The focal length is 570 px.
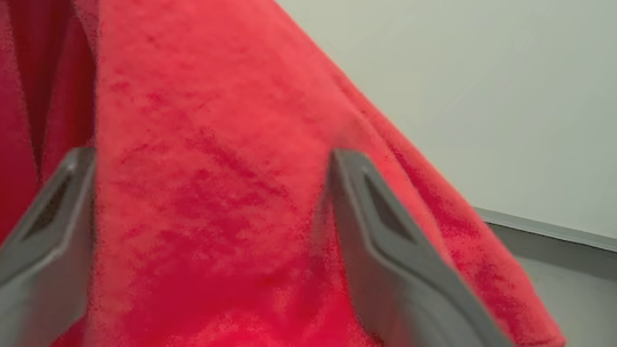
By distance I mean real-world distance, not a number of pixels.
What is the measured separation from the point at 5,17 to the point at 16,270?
57 mm

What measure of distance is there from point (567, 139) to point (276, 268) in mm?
736

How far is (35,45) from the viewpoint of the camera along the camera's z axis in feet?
0.360

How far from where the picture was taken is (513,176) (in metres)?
0.816

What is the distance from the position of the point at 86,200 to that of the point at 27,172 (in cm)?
3.4

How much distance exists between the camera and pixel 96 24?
99mm

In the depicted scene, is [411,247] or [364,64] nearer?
[411,247]

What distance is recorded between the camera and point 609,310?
81.0 cm

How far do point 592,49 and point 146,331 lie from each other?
2.365 ft

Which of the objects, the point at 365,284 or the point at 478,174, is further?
the point at 478,174

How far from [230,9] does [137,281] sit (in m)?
0.055

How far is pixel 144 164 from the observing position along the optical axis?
98mm

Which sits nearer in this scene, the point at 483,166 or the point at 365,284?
the point at 365,284

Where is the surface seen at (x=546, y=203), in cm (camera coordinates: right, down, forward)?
(30.4, 3.6, 81.9)

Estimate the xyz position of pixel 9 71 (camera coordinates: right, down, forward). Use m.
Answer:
(-0.060, -0.020, 0.106)

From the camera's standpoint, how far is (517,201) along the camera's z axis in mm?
830

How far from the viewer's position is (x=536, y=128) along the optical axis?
0.773 metres

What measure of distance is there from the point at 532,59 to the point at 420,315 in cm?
71.4

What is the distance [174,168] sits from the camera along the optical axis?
0.100m

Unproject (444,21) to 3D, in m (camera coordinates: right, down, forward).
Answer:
(0.167, -0.191, 0.740)

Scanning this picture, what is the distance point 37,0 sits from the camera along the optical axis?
0.106 metres
